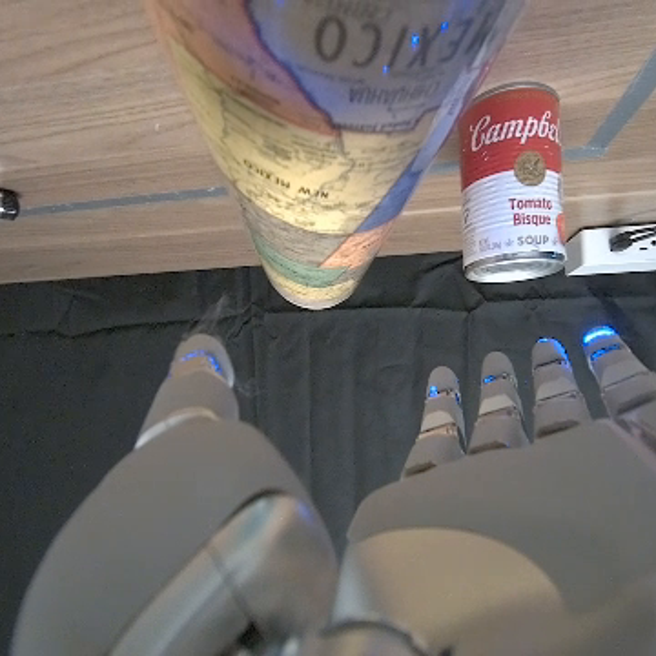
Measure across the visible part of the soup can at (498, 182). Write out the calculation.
Actual span ≈ 6.0 cm
Endpoints: (461, 184), (560, 180)
Span in pixels = √((560 - 461)² + (184 - 180)²) = 99 px
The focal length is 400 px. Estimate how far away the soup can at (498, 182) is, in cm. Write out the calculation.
Depth = focal length × actual span / span in pixels = 400 × 6.0 / 99 = 24.2 cm
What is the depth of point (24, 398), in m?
0.864
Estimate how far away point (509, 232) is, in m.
0.246
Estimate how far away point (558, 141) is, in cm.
25.5
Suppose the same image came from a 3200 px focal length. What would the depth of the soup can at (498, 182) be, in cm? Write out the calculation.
Depth = focal length × actual span / span in pixels = 3200 × 6.0 / 99 = 193.9 cm
